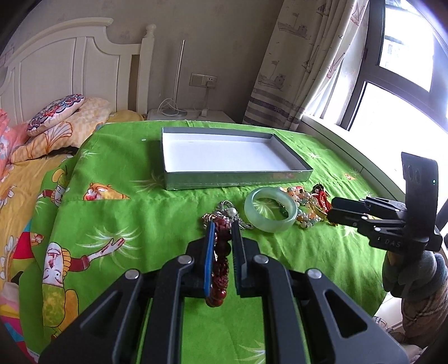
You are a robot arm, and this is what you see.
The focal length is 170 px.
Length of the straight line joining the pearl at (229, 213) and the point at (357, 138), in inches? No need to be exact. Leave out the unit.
40
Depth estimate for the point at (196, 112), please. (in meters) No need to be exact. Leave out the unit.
1.01
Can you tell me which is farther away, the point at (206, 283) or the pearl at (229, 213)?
pearl at (229, 213)
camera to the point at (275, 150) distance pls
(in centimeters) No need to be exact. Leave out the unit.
43
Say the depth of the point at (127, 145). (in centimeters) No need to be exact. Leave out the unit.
31
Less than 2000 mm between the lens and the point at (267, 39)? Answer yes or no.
yes
